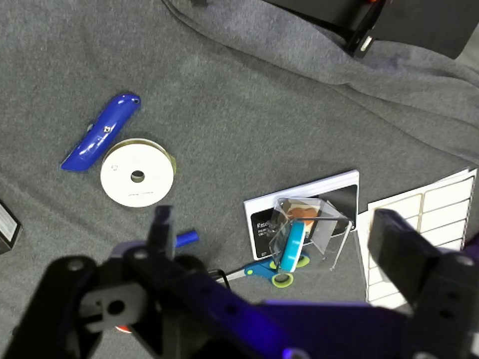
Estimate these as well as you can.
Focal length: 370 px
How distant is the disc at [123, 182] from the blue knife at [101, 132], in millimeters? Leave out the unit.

78

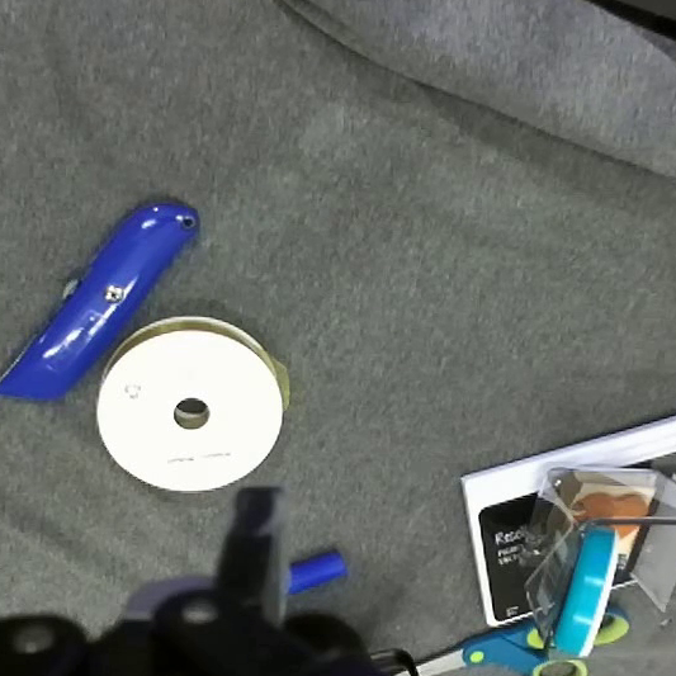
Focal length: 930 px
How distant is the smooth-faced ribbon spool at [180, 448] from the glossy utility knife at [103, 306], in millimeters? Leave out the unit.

92

